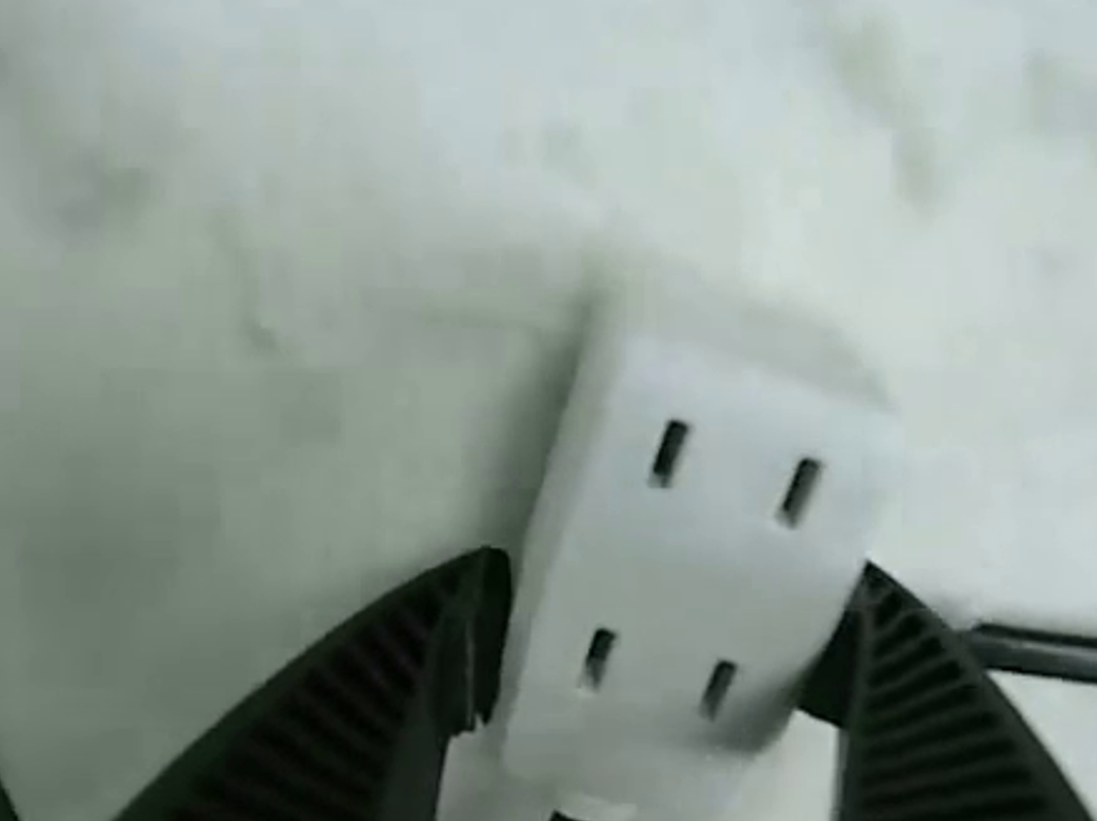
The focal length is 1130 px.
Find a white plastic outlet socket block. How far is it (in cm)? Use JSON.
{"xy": [717, 484], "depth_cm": 11.0}
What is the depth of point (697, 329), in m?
0.109
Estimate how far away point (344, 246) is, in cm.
12.1
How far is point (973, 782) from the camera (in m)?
0.093
